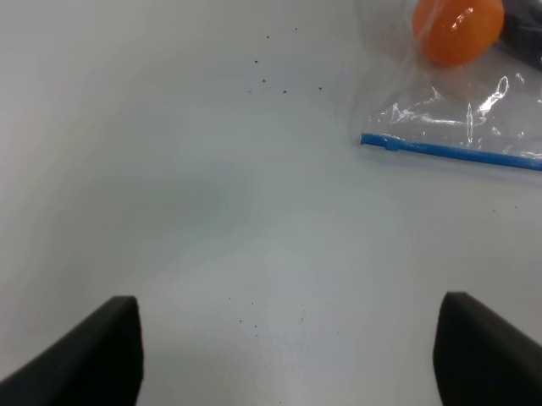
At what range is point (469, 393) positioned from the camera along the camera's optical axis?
0.350 ft

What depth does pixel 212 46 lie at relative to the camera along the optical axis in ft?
1.624

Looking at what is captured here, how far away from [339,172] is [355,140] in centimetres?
3.8

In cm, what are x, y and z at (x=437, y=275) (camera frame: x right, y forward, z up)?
(12.1, 38.6, -5.2)

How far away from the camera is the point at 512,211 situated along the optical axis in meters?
0.422

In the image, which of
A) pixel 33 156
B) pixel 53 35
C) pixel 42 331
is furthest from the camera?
pixel 53 35

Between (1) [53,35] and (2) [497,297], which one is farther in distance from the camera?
(1) [53,35]

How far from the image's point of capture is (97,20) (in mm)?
502

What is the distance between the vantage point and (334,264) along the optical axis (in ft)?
1.262

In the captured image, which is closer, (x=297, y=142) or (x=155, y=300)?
(x=155, y=300)

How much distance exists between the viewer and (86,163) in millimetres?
415

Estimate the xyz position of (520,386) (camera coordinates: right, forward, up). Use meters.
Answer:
(0.041, 0.087, -0.030)

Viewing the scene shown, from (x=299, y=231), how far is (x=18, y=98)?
0.880 ft

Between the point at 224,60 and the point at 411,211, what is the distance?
224mm

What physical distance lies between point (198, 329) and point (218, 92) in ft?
0.717

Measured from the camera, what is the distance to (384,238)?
0.399 meters

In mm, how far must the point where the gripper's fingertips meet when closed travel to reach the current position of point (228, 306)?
244

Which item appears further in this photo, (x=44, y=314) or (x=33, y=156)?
(x=33, y=156)

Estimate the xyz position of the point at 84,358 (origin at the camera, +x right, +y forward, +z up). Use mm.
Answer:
(-34, 92, -27)

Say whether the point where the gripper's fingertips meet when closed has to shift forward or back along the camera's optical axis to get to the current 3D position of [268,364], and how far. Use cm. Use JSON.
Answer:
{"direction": "forward", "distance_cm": 21.9}

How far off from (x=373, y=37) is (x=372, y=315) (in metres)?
0.292

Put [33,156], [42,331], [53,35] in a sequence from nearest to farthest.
[42,331], [33,156], [53,35]

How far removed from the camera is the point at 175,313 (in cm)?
35.7

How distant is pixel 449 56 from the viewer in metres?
0.511

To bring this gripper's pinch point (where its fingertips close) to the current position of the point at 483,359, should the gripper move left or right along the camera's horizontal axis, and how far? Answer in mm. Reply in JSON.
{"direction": "right", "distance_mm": 37}

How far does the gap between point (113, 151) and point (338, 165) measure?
0.610 ft

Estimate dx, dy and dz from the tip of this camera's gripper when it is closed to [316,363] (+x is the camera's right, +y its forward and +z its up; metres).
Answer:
(0.024, 0.222, -0.075)
